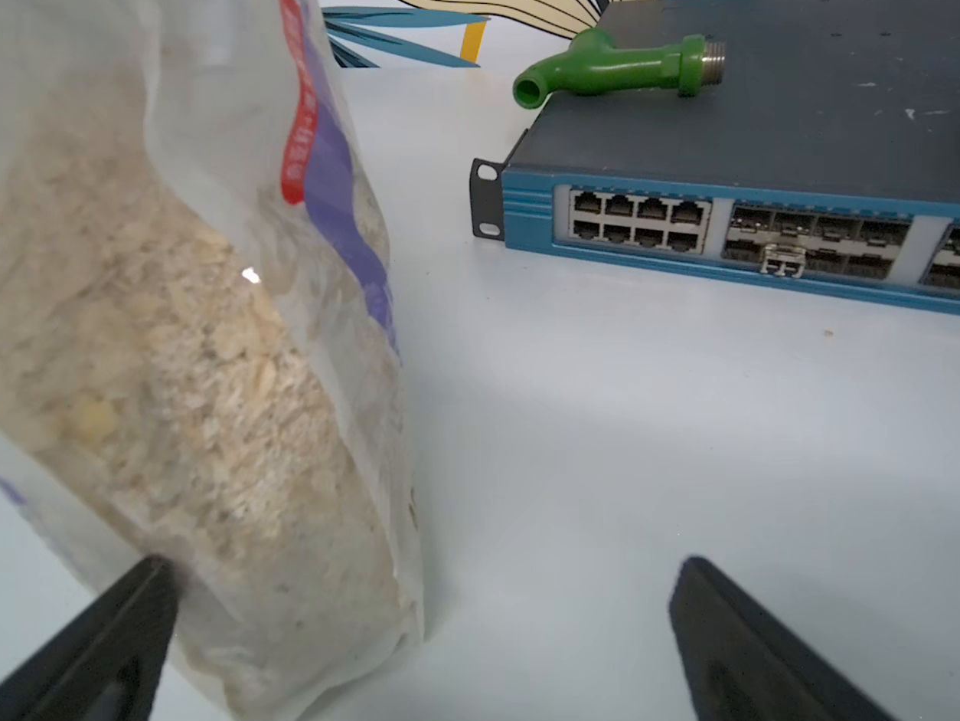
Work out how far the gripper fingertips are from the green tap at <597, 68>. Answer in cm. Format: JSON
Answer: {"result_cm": 26.9}
